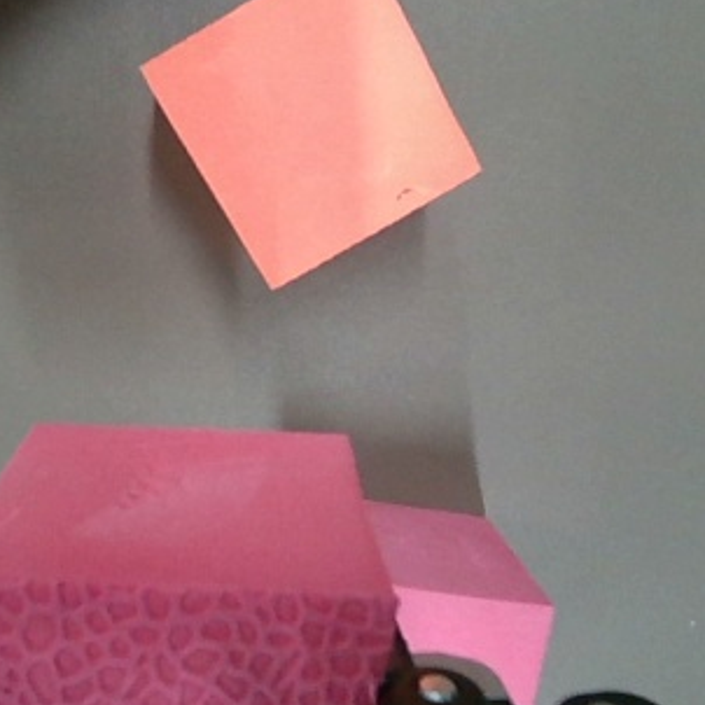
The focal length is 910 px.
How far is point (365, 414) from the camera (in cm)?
28.6
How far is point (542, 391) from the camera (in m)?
0.287
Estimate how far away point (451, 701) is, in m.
0.112
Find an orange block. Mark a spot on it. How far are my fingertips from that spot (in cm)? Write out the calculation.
Where the fingertips would meet: at (174, 636), depth ≈ 16.4 cm
Orange block: at (309, 110), depth ≈ 21.3 cm
Ahead = object depth - fingertip depth = 21.3 - 16.4 = 4.9 cm
Right of the fingertips ≈ 2.9 cm
Down from the fingertips ≈ -10.5 cm
Distance = √(ahead² + right² + down²) = √(4.9² + 2.9² + (-10.5)²) = 11.9 cm
